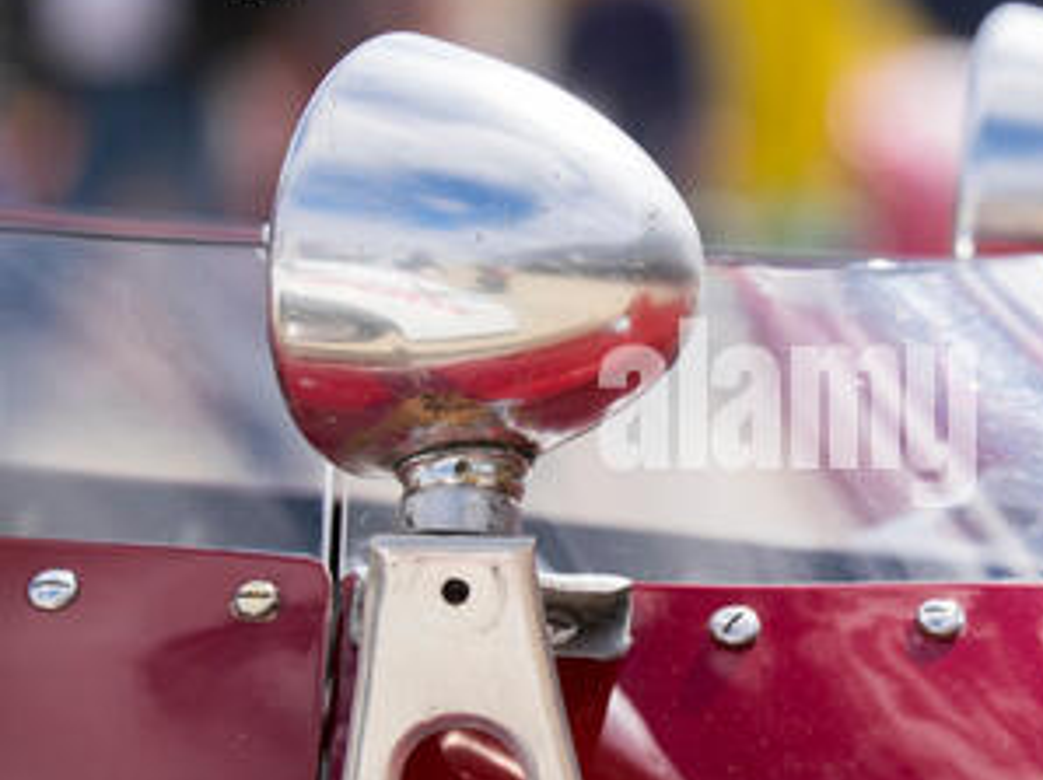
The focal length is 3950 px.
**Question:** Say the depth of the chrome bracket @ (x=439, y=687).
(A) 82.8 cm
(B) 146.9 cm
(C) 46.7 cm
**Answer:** A

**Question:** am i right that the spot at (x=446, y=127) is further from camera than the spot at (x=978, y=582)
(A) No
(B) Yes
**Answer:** A

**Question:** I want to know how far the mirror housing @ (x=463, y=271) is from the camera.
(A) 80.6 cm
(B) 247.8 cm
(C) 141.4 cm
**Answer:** A

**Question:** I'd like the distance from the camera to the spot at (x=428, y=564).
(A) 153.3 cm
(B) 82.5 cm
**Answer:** B

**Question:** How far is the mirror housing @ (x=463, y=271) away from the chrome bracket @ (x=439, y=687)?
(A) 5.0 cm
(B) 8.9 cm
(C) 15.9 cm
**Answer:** B

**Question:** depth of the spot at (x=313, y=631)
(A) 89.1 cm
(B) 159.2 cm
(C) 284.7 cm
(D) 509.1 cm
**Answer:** A

